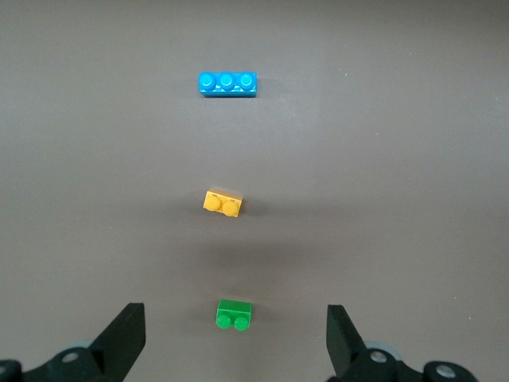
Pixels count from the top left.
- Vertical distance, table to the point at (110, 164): 0 millimeters
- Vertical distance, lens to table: 566 millimeters
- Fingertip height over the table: 413 millimeters
